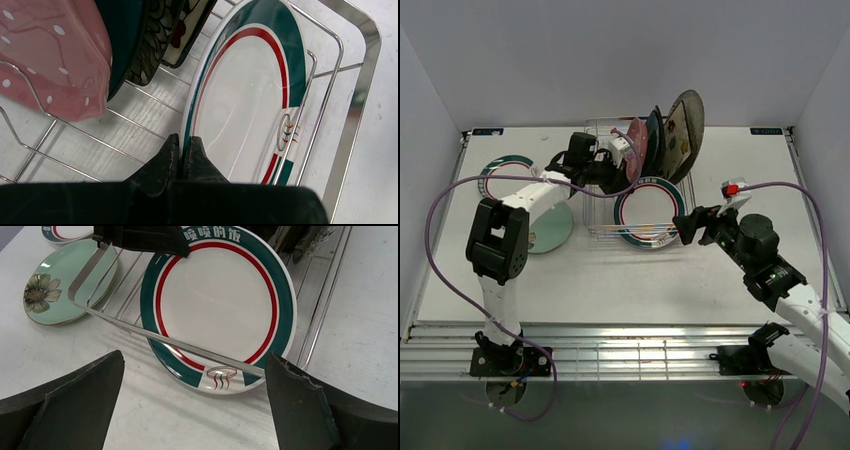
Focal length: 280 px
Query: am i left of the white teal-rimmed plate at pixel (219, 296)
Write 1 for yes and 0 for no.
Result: 1
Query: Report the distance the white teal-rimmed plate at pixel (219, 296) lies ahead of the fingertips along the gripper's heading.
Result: 0.163 m
